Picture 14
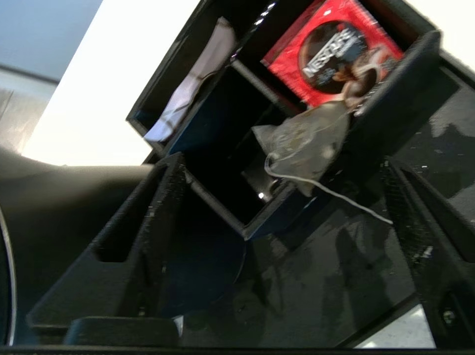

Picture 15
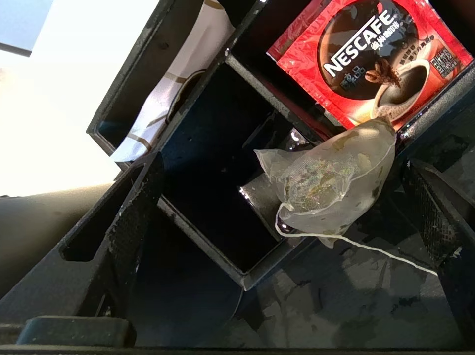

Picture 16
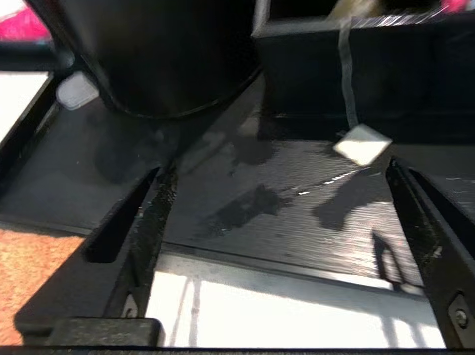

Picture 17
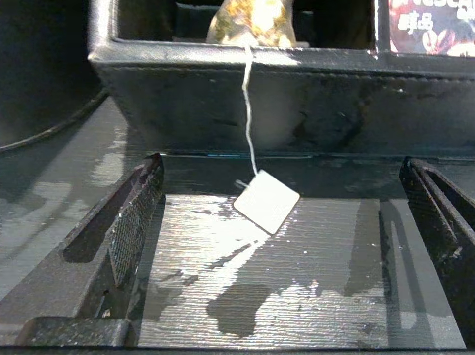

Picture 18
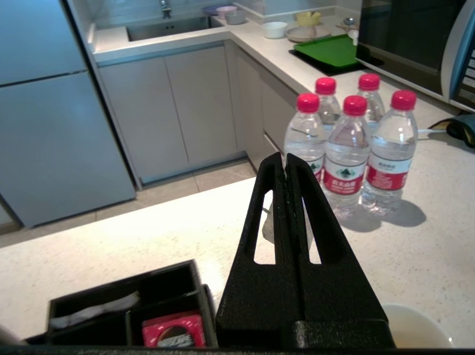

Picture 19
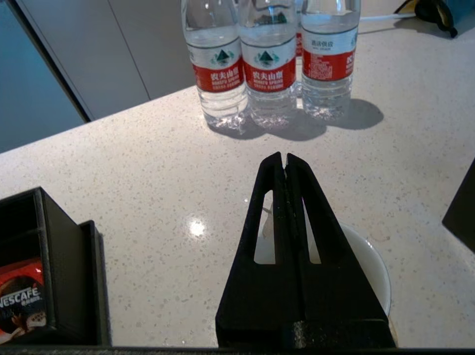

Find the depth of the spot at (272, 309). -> Maybe 73 millimeters.
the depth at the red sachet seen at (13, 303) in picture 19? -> That's 266 millimeters.
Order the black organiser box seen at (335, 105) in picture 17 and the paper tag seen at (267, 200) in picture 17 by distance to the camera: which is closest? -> The black organiser box, it seems.
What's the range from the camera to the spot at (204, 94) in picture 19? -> Somewhere near 400 millimeters.
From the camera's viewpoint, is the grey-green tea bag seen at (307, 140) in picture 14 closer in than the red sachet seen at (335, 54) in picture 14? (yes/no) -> yes
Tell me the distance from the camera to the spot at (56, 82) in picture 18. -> The camera is 1377 millimeters from the spot at (56, 82) in picture 18.
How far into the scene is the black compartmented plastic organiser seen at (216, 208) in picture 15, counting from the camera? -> The camera is 194 millimeters from the black compartmented plastic organiser seen at (216, 208) in picture 15.
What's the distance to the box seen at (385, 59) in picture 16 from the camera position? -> Around 150 millimeters.
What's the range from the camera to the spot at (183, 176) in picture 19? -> The camera is 391 millimeters from the spot at (183, 176) in picture 19.
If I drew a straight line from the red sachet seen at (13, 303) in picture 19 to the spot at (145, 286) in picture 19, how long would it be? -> I'd say 102 millimeters.
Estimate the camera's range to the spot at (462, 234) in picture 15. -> Its depth is about 80 millimeters.
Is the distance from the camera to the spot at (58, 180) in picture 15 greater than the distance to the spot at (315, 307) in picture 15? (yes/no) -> yes
